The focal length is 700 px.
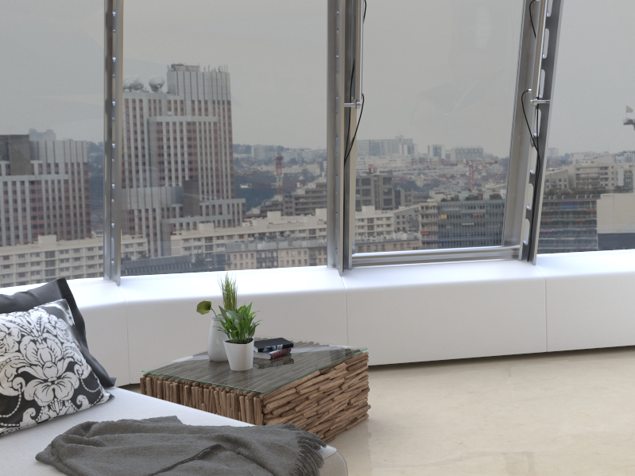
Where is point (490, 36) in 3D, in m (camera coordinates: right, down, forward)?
(1.29, -1.50, 5.13)

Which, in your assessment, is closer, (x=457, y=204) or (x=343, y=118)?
(x=343, y=118)

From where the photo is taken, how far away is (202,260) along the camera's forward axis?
5.50 metres

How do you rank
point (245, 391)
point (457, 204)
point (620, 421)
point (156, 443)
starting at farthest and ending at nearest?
point (457, 204) > point (620, 421) > point (245, 391) > point (156, 443)

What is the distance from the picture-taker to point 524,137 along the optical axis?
531 cm

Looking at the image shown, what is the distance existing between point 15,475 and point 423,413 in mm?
2448

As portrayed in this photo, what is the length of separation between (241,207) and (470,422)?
2345 millimetres

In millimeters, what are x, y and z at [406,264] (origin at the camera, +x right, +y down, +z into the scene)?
(712, 209, 5611)

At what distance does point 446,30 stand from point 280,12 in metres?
1.21

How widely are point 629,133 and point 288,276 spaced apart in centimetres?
296

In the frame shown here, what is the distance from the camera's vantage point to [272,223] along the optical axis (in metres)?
5.46

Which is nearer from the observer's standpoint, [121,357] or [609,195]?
[121,357]

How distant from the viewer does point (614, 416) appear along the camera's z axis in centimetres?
405

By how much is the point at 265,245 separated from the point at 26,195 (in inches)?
68.1

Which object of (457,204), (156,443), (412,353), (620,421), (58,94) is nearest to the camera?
(156,443)

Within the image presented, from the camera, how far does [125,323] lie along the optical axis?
196 inches

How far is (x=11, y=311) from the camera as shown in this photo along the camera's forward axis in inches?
132

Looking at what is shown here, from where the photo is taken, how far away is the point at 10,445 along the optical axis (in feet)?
9.19

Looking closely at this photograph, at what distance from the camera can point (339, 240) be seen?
5.24 meters

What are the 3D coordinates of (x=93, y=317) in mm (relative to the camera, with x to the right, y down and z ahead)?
(-1503, 531, 4842)

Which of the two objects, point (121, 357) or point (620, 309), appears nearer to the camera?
point (121, 357)

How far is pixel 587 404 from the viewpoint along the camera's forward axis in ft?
14.0

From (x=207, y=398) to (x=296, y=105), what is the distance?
7.76 feet
